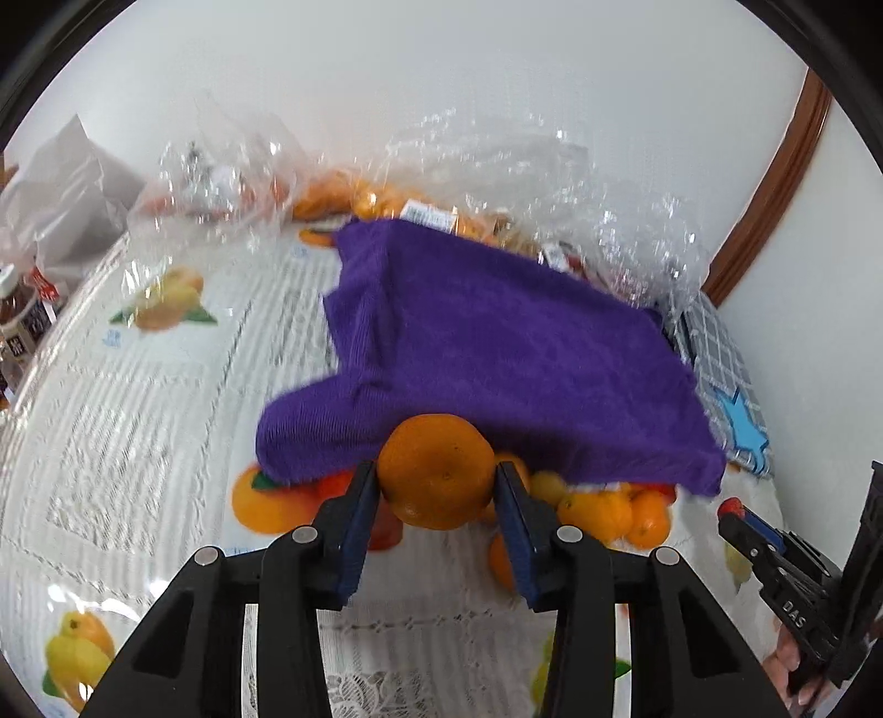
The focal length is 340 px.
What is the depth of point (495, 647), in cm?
12.4
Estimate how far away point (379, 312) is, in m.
0.196
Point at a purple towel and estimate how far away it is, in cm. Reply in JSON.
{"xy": [568, 377], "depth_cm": 26.7}
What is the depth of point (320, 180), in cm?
29.3
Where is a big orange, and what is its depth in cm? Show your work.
Position in the image: (436, 464)
Edges: (376, 464), (492, 477)
Span in the image = √((492 - 376)² + (477 - 464)²) = 117 px
True span ≈ 4.0 cm
Depth = focal length × true span / span in the image = 340 × 4.0 / 117 = 11.6 cm
